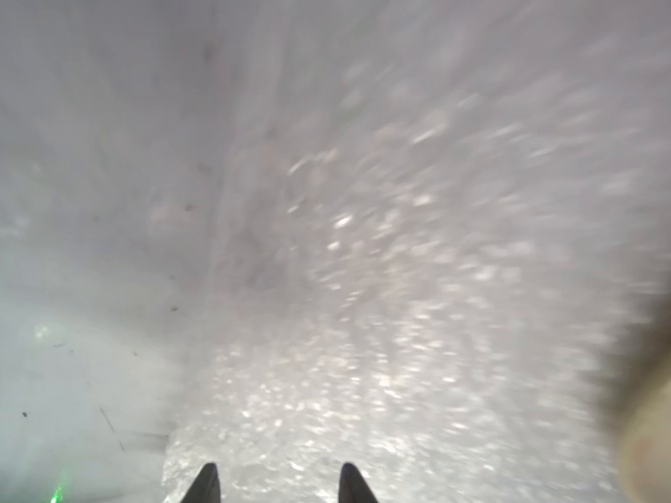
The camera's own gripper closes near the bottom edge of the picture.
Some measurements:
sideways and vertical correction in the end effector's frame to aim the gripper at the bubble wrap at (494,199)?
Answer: The gripper should go 4.6 cm to the right and 7.2 cm up.
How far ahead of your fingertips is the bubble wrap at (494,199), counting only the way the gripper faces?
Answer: That'd be 1.2 cm.
